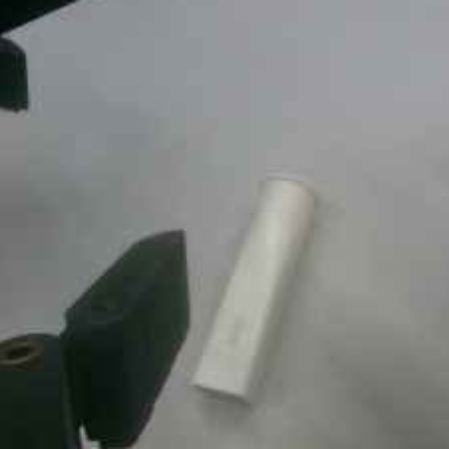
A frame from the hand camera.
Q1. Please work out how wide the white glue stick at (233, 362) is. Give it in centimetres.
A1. Just about 2.1 cm.

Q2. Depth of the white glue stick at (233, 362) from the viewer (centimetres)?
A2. 14.2 cm, roughly.

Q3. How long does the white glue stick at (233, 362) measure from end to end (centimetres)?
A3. Roughly 8.8 cm at its longest.

